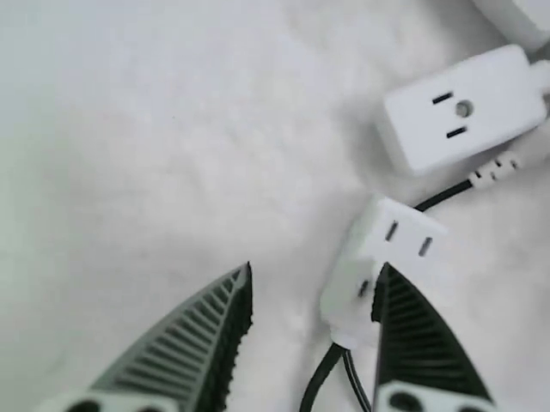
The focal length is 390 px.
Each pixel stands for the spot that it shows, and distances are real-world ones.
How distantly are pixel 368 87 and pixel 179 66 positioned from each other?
3.09 inches

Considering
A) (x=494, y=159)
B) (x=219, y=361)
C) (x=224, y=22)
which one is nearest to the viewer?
(x=219, y=361)

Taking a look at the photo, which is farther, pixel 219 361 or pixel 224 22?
pixel 224 22

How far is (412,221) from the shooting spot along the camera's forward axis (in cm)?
14.6

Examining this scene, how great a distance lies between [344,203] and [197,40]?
91 mm

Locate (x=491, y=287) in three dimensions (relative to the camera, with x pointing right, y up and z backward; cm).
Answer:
(8.0, -3.1, -14.6)

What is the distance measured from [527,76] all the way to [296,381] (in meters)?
0.140

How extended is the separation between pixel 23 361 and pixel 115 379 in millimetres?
139

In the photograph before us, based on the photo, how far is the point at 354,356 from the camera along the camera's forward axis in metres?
0.156

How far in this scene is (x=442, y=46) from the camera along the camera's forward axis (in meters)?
0.145

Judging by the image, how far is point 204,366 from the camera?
86 mm

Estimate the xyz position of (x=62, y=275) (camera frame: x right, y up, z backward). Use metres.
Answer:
(-0.097, -0.032, -0.178)

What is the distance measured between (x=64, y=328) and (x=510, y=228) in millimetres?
193

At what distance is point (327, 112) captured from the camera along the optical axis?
0.504 feet

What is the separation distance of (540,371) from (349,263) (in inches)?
3.18

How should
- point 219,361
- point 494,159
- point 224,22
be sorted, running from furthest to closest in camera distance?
point 224,22, point 494,159, point 219,361

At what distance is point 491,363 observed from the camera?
0.147m

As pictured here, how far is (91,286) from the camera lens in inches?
6.90

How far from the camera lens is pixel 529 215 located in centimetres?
14.3

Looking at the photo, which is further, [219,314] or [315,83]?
[315,83]

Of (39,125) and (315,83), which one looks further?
(39,125)

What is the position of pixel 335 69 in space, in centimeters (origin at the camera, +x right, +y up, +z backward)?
(2.3, 5.3, -15.2)

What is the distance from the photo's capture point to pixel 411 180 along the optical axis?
5.87 inches
